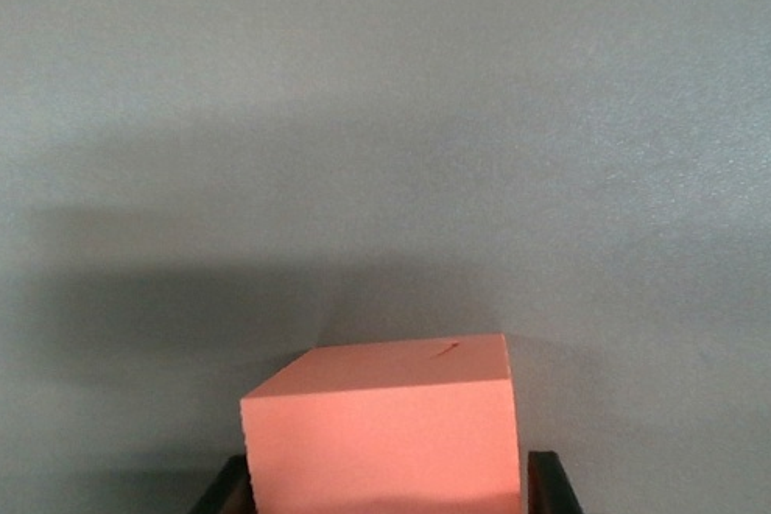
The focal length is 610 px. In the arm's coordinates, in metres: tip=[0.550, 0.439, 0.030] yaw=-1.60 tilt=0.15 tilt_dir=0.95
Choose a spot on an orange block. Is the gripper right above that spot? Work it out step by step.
Orange block: at (383, 489)
Where the gripper would land: (393, 475)
Gap right in the picture: about 0.004 m
Gap up in the picture: about 0.009 m (as if seen from straight overhead; perspective puts the point's pixel below the landing spot)
Picture right, in the arm's axes = (cos(yaw), sin(yaw)) = (cos(-1.60), sin(-1.60)) = (-0.029, -1.000)
Picture up, in the arm's axes = (-sin(yaw), cos(yaw)) = (1.000, -0.029)
Move = gap right * picture right + gap up * picture up = 0.004 * (-0.029, -1.000) + 0.009 * (1.000, -0.029) = (0.009, -0.004) m
Goal = tip + move = (0.550, 0.439) + (0.009, -0.004) = (0.559, 0.435) m
Distance to move = sqrt(0.009^2 + (-0.004)^2) = 0.010 m
Lined up (within 0.02 m)? 0.010 < 0.02, so yes
